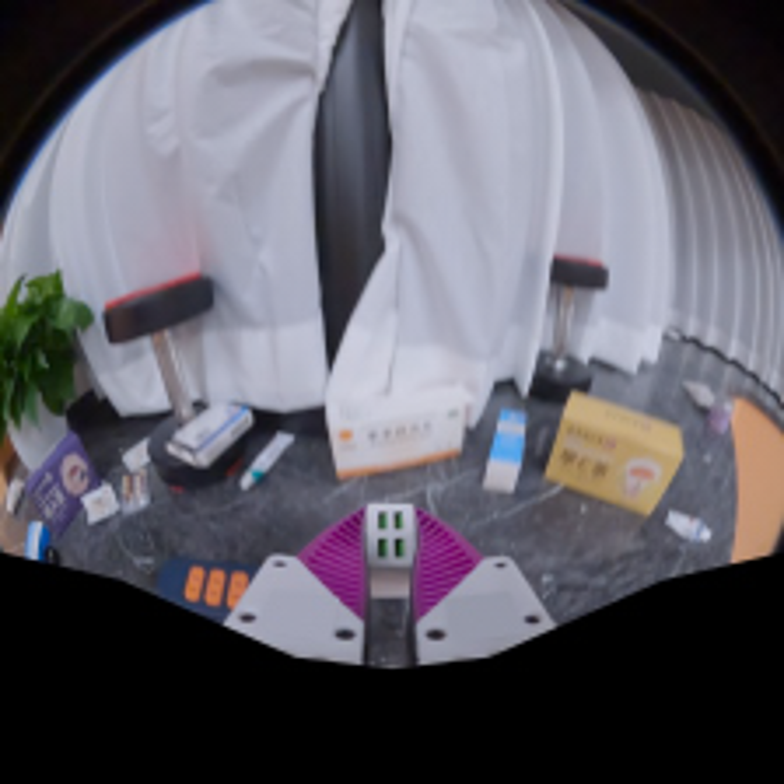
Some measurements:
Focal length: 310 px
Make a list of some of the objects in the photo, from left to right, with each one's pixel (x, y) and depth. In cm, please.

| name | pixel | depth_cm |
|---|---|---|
| white toothpaste tube | [281, 442] | 43.3 |
| white orange box | [425, 428] | 37.4 |
| white blue box | [512, 428] | 38.7 |
| yellow cardboard box | [607, 453] | 28.0 |

